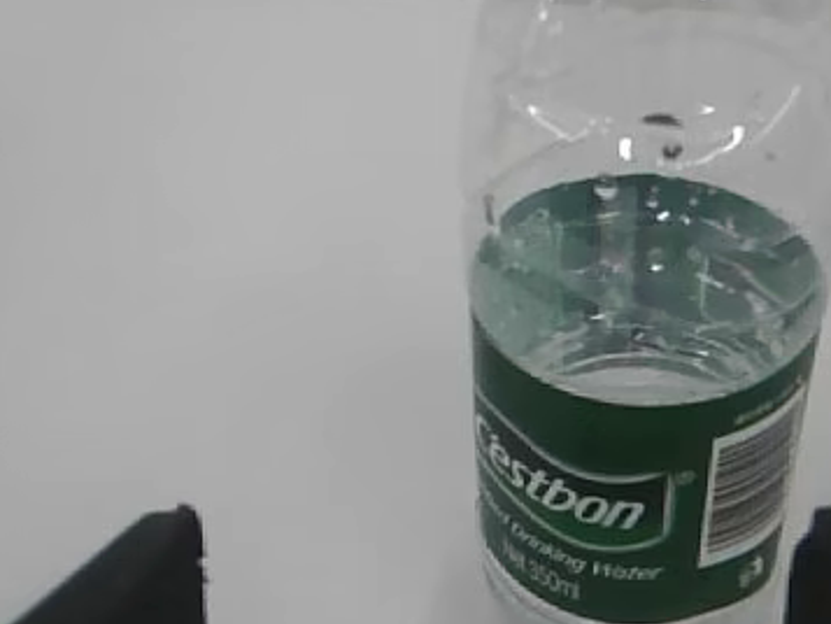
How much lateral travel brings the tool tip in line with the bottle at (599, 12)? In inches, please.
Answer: right: 2.1
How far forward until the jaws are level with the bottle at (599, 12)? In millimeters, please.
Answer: 368
